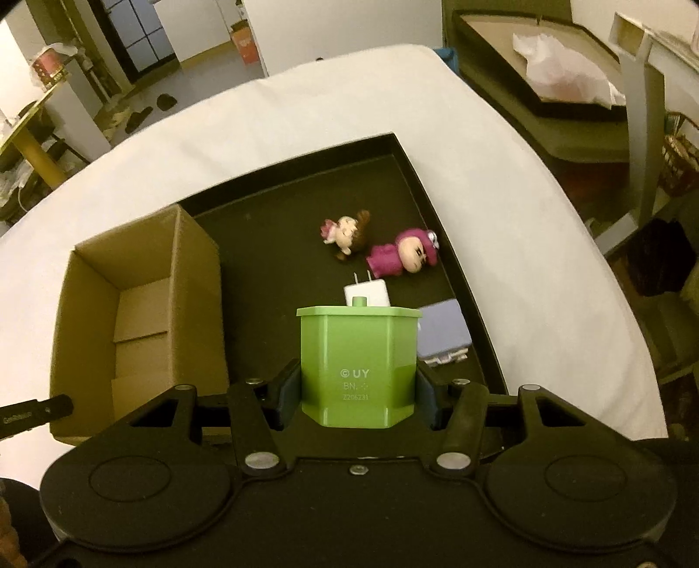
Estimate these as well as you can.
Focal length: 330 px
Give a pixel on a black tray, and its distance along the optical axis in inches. 284,247, 12.6 inches
